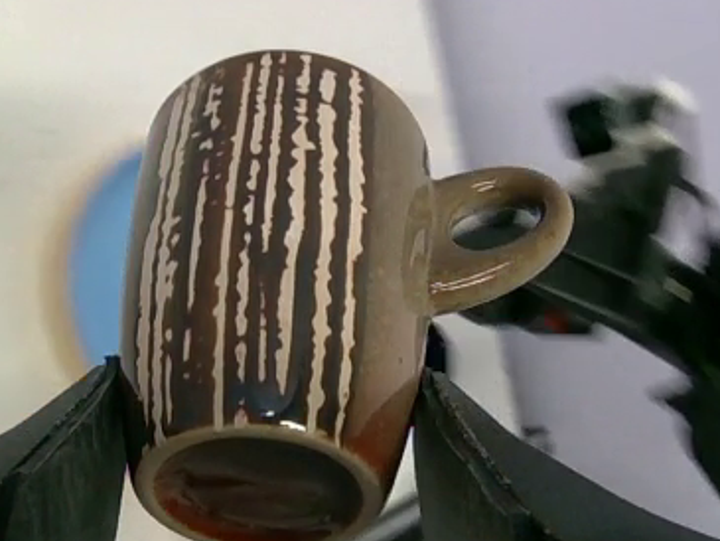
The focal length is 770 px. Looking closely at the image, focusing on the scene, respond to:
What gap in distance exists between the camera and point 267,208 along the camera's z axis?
0.13 meters

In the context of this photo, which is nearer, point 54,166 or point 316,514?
point 316,514

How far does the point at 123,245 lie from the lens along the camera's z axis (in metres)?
0.48

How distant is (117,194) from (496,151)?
1.717 feet

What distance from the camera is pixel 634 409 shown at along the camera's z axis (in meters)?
0.83

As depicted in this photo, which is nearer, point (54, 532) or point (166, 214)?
point (54, 532)

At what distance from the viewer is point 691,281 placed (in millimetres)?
447

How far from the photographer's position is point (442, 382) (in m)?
0.14

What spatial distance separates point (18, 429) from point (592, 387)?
0.81 meters

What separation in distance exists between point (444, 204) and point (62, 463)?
9.2 centimetres

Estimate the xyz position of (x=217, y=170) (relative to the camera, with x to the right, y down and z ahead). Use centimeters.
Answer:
(-2.5, -1.7, 13.3)

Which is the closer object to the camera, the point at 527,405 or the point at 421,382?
the point at 421,382

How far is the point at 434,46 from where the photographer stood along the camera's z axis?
2.810 feet

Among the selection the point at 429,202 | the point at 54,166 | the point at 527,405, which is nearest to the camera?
the point at 429,202

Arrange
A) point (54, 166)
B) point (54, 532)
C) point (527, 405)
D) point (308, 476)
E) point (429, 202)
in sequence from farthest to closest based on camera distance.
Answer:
point (527, 405) > point (54, 166) > point (429, 202) > point (308, 476) > point (54, 532)

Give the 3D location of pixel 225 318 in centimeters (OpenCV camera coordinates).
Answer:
(-2.1, 0.8, 11.9)

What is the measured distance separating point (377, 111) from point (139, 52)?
1.446 ft

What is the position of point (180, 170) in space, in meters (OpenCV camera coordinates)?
(-0.032, -0.018, 0.137)

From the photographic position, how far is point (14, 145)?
0.45 meters

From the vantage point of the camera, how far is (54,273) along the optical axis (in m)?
0.46

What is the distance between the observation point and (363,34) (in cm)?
75.5

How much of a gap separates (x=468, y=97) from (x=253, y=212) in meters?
0.81

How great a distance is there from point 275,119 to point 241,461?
0.06 m
